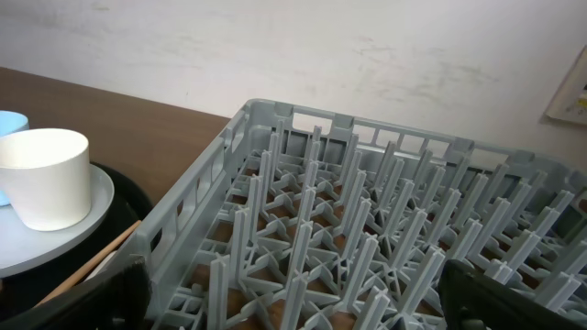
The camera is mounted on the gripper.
The distance between the lens and the cup at (43, 154) is 0.300 m.
